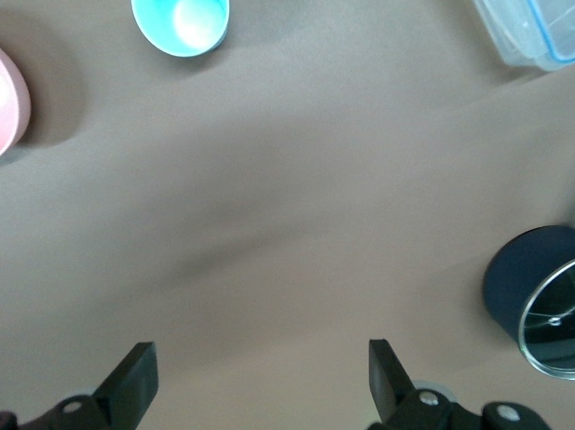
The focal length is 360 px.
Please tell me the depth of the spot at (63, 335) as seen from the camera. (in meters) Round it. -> 0.47 meters
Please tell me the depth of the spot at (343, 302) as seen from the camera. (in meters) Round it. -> 0.48 meters
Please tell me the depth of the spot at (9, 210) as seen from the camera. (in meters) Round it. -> 0.41 meters
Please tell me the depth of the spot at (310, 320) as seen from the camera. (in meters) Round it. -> 0.48 meters
